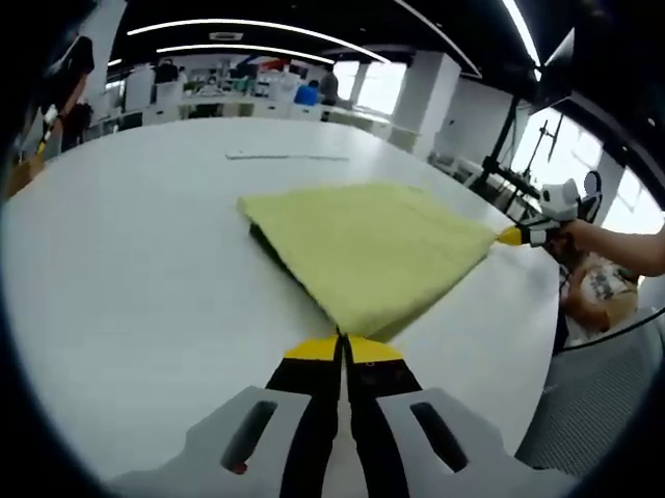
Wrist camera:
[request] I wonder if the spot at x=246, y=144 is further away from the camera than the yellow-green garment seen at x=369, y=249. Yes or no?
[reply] yes
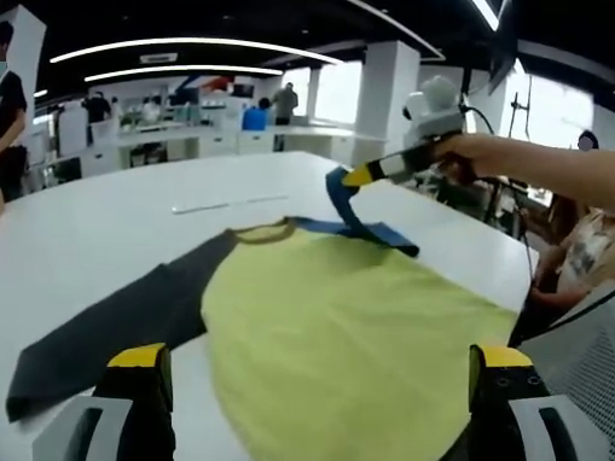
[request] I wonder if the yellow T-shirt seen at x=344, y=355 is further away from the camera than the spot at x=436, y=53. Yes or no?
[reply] no
